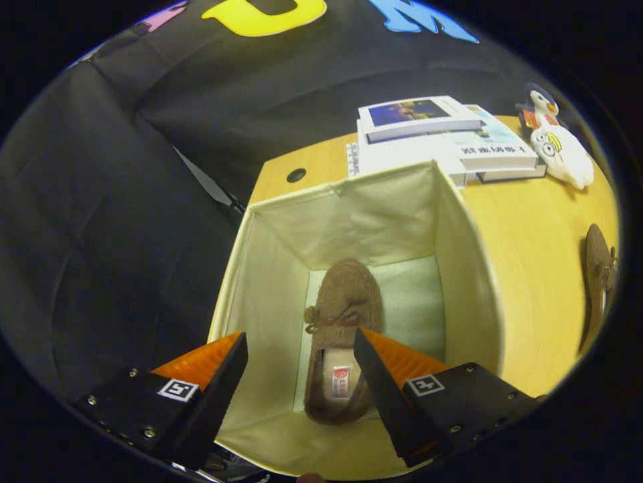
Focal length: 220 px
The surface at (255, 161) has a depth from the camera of 754 mm.
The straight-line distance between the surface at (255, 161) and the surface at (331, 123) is 329 mm.
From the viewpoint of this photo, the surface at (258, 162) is 756 mm away.
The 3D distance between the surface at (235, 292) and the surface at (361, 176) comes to 161 mm.
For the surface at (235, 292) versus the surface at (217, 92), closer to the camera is the surface at (235, 292).
